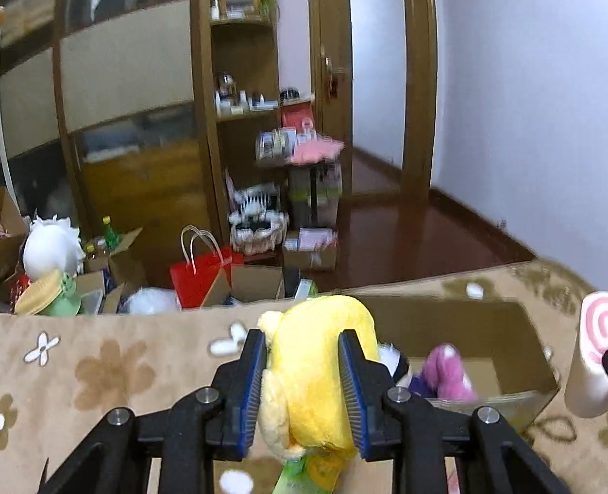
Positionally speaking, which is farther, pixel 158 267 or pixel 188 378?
pixel 158 267

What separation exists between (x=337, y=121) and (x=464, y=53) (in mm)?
1024

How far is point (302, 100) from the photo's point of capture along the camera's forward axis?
1551 millimetres

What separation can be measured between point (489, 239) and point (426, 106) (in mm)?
1016

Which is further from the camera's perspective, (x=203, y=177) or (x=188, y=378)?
(x=203, y=177)

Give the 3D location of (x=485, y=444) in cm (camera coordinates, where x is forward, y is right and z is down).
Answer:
(5.0, 4.4, 4.7)

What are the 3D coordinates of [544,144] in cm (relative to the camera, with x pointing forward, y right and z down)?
(108.0, 120.4, -53.4)

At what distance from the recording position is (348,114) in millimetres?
1796

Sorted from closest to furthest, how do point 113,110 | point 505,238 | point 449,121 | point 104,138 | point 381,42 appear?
point 113,110
point 104,138
point 505,238
point 381,42
point 449,121

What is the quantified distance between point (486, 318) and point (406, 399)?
1.050 feet

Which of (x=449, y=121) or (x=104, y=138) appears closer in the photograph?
(x=104, y=138)

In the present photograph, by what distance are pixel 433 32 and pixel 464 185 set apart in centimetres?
114.5

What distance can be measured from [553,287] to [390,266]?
979 millimetres

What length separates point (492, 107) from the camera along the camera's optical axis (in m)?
1.384

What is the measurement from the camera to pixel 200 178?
1.289m

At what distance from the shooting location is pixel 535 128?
3.644 ft

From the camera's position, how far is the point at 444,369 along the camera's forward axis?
0.280 m

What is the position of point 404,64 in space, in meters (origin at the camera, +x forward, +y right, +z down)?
(1.711, 0.692, -1.270)

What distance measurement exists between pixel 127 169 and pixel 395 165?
1750 millimetres

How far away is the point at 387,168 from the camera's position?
209.2 centimetres

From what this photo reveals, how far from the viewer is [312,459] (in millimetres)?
231

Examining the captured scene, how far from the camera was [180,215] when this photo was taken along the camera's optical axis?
4.418ft

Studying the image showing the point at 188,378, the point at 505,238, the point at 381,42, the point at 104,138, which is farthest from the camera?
the point at 381,42
